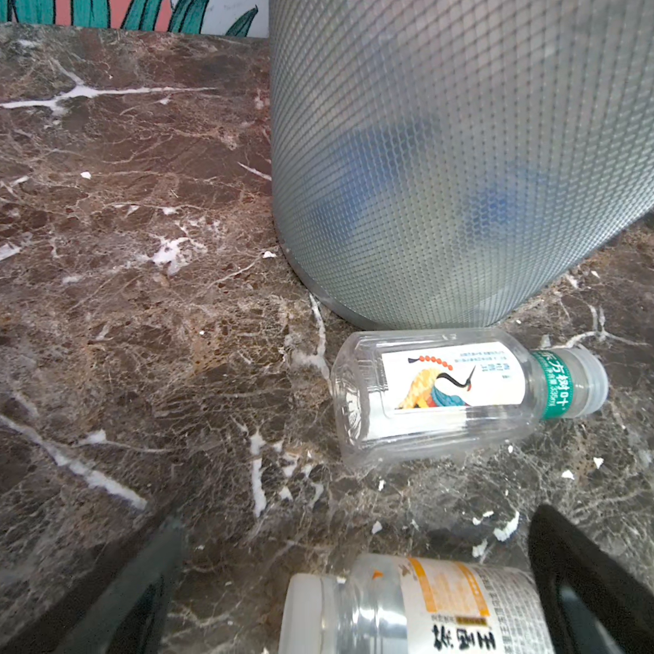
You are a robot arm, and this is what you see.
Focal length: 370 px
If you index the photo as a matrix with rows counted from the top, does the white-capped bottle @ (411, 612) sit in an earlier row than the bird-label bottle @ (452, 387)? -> No.
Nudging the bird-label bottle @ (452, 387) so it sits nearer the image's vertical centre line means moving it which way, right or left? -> Left.
